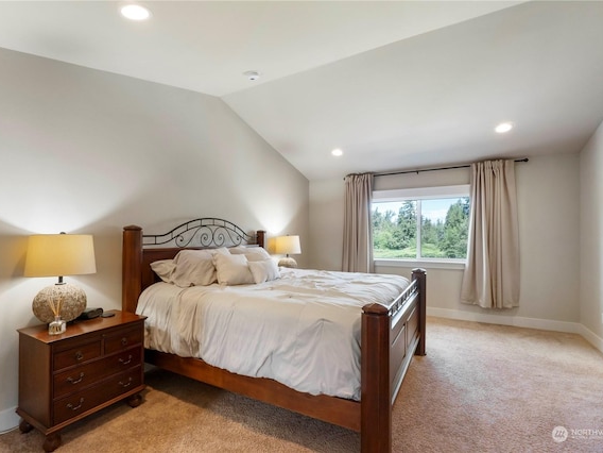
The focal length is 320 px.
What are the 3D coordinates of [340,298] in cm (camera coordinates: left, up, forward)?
(-27, -51, 226)

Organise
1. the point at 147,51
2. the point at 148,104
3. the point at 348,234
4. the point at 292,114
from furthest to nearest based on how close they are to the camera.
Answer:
the point at 348,234 → the point at 292,114 → the point at 148,104 → the point at 147,51

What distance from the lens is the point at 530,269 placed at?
449 cm

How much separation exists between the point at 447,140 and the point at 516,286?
2.26m

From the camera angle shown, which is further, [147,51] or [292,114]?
[292,114]

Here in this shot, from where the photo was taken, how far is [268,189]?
4.81 metres

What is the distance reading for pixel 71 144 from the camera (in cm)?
247

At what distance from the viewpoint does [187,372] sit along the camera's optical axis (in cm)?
245

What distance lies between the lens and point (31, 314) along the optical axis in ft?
7.27

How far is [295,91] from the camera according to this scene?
3582 mm

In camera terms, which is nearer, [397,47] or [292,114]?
[397,47]

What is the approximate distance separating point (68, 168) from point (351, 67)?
2.67m

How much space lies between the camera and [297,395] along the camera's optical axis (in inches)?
76.2

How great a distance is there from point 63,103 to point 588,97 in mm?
4840

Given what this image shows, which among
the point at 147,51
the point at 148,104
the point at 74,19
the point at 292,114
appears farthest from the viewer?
the point at 292,114

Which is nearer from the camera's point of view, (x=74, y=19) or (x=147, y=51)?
(x=74, y=19)

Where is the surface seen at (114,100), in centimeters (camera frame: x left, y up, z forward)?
(169, 113, 278)

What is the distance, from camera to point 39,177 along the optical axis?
7.47 ft

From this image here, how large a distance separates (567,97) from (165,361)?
15.0 ft

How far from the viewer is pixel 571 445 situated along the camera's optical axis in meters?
2.04

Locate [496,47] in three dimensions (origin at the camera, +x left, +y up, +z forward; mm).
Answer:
(-1636, 1506, 2716)

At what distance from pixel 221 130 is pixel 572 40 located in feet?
11.3

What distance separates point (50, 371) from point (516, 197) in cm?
542
